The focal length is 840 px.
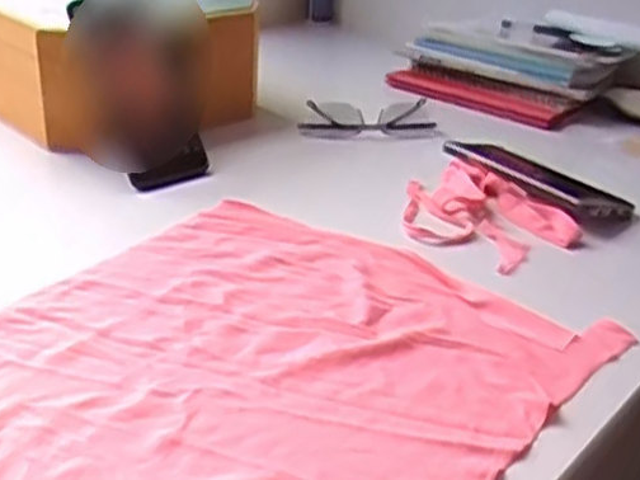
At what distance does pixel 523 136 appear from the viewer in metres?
0.888

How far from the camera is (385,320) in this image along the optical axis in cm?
52.8

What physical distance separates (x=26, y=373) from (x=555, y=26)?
74.8cm

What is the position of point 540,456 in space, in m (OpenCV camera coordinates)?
(0.113, 0.111, 0.431)

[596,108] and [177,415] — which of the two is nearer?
[177,415]

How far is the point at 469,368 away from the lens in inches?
19.13

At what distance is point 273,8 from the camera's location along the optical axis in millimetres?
1445

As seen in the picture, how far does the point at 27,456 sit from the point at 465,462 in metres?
0.211

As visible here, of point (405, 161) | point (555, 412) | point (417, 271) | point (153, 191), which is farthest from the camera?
point (405, 161)

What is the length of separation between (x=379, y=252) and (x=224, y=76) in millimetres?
316

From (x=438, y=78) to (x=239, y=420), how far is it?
0.587 meters

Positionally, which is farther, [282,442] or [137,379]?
[137,379]

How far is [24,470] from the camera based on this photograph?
39.2 centimetres

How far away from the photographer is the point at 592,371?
1.655 ft

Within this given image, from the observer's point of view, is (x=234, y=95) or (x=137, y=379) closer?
(x=137, y=379)

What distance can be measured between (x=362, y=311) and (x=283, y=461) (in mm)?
145

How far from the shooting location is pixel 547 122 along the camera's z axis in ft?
2.821

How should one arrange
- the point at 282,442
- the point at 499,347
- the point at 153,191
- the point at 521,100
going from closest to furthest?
the point at 282,442
the point at 499,347
the point at 153,191
the point at 521,100

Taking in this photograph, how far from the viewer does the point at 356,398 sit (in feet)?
1.489

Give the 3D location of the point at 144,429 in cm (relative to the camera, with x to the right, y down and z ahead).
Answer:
(-8.8, 9.5, 42.3)

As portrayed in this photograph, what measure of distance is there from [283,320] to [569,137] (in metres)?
0.468

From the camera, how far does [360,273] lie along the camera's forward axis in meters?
0.574

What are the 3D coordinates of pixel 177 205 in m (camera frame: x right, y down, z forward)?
(-0.113, -0.028, 0.668)
